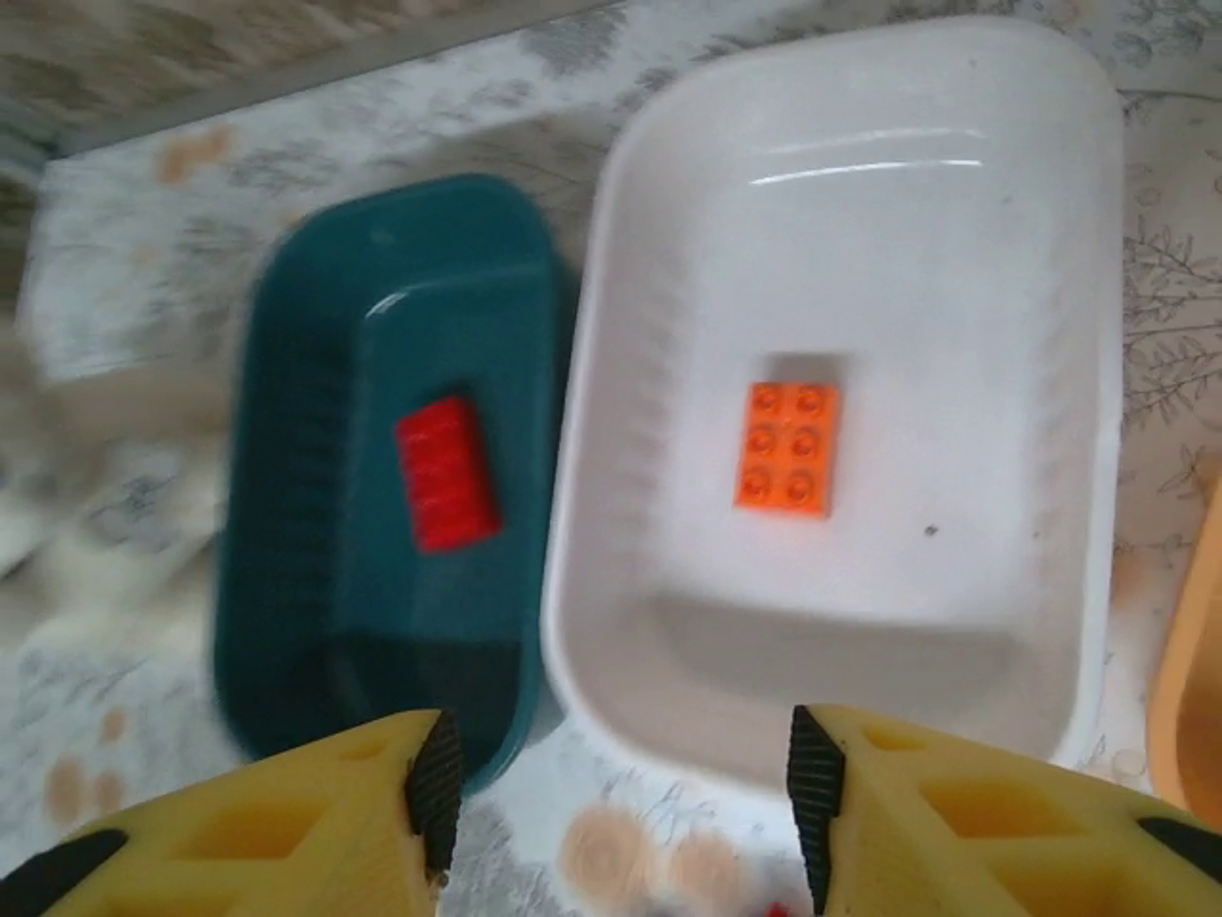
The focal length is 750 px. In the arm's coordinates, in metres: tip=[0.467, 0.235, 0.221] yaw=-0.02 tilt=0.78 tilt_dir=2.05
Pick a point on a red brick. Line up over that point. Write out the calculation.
Red brick: pixel (445, 474)
Spot straight below the gripper: (853, 665)
Offset right in the picture ≈ -0.166 m
Offset up in the picture ≈ 0.083 m
Picture right, in the arm's axes = (cos(yaw), sin(yaw)) = (cos(-0.02), sin(-0.02)) = (1.000, -0.020)
Picture up, in the arm's axes = (-sin(yaw), cos(yaw)) = (0.020, 1.000)
Move = offset right × picture right + offset up × picture up = -0.166 × (1.000, -0.020) + 0.083 × (0.020, 1.000) = (-0.164, 0.086) m
Target = tip + move = (0.467, 0.235) + (-0.164, 0.086) = (0.303, 0.321) m
Length of the move = √((-0.164)² + 0.086²) = 0.185 m
Lined up to begin with (within 0.02 m)? 0.185 ≥ 0.02, so no
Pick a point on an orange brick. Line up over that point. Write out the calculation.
Orange brick: pixel (789, 446)
Spot straight below the gripper: (853, 665)
Offset right in the picture ≈ -0.014 m
Offset up in the picture ≈ 0.079 m
Picture right, in the arm's axes = (cos(yaw), sin(yaw)) = (cos(-0.02), sin(-0.02)) = (1.000, -0.020)
Picture up, in the arm's axes = (-sin(yaw), cos(yaw)) = (0.020, 1.000)
Move = offset right × picture right + offset up × picture up = -0.014 × (1.000, -0.020) + 0.079 × (0.020, 1.000) = (-0.012, 0.079) m
Target = tip + move = (0.467, 0.235) + (-0.012, 0.079) = (0.455, 0.314) m
Length of the move = √((-0.012)² + 0.079²) = 0.080 m
Lined up to begin with (within 0.02 m)? 0.080 ≥ 0.02, so no
